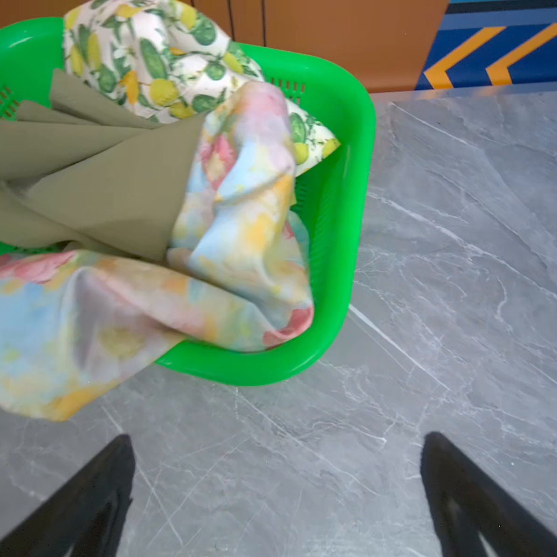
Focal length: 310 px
(1) left or right: which way does the green basket near [347, 126] go to reach the lemon-print skirt near [159, 58]?
[1] left
[2] right
Solution: [1]
(2) The direction from the olive-green skirt near [96, 184] to the lemon-print skirt near [159, 58] in the image: down or up?
[1] up
[2] down
Solution: [1]
(3) depth check: moving the pastel flowered skirt near [76, 327] to the green basket near [347, 126], does it go closer to the camera or farther from it?
[1] closer
[2] farther
Solution: [2]
(4) The olive-green skirt near [96, 184] is the destination. Which way should the green basket near [347, 126] be pushed: left or right?
[1] left
[2] right
Solution: [1]
(5) moving the gripper right: does that increase its distance from the pastel flowered skirt near [76, 327]?
[1] Yes
[2] No
Solution: [1]
(6) Imagine the robot picked up the pastel flowered skirt near [76, 327] and placed it at the olive-green skirt near [96, 184]. Would it have moved the object closer to the camera or farther from the camera?
[1] closer
[2] farther
Solution: [2]
